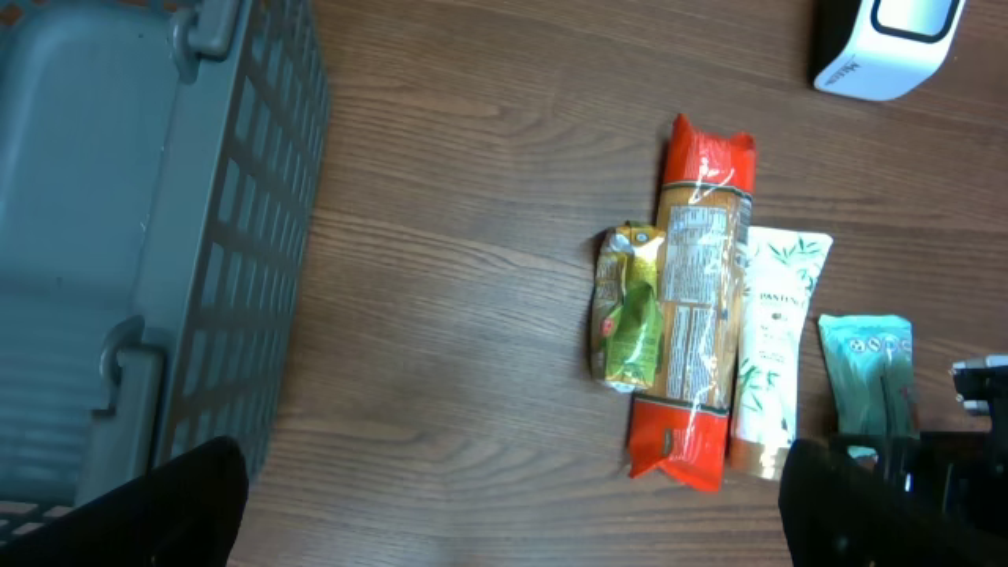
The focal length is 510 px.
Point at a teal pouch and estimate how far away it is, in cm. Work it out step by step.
Pixel: (867, 339)
Edge pixels: (831, 379), (912, 373)
Apparent size = √((912 - 831)² + (379 - 373)²) = 81 px
True size ≈ 6.6 cm
Depth = focal length · true size / apparent size = 510 · 6.6 / 81 = 41.6 cm
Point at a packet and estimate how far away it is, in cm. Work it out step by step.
Pixel: (624, 301)
Edge pixels: (625, 391), (628, 224)
Apparent size = √((628 - 625)² + (391 - 224)²) = 167 px
True size ≈ 12.7 cm
Depth = focal length · true size / apparent size = 510 · 12.7 / 167 = 38.8 cm
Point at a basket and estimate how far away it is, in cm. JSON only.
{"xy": [128, 399], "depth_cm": 14.5}
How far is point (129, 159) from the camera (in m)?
0.40
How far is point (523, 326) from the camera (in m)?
0.44
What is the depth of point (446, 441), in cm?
42.2
